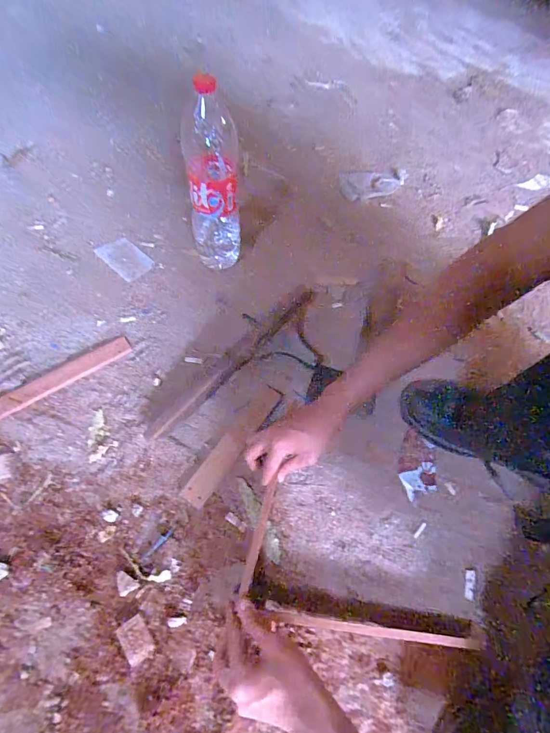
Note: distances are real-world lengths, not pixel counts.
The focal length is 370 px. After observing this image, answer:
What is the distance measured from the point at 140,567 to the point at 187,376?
284mm

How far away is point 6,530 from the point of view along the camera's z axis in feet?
1.646

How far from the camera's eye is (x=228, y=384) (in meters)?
0.606

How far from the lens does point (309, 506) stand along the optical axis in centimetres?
52.5

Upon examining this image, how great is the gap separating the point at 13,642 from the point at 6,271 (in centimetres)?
66.8

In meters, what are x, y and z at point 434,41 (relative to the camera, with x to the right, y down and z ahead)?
(0.094, -0.192, 0.217)

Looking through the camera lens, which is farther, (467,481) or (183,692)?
(467,481)

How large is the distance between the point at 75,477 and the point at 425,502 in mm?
514

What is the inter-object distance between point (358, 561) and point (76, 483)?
0.418 metres

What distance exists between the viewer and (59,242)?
0.798 metres

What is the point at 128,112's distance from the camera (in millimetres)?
774

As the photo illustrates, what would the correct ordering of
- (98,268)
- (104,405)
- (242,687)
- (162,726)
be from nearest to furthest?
(242,687), (162,726), (104,405), (98,268)

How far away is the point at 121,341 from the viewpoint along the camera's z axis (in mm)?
666

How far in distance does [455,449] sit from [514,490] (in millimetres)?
91

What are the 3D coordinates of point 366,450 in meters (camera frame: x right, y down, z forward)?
(0.139, 0.128, 0.559)

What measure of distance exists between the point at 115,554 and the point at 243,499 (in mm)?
182

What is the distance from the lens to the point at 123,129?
33.43 inches

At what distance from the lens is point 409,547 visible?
1.642 feet

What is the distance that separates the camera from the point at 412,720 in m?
0.416

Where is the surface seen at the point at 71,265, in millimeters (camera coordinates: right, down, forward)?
(-427, -212, 765)

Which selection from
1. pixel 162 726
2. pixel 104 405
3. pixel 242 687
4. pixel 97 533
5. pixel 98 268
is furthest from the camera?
pixel 98 268

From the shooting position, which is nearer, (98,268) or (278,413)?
(278,413)

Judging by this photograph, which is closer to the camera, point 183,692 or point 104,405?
point 183,692
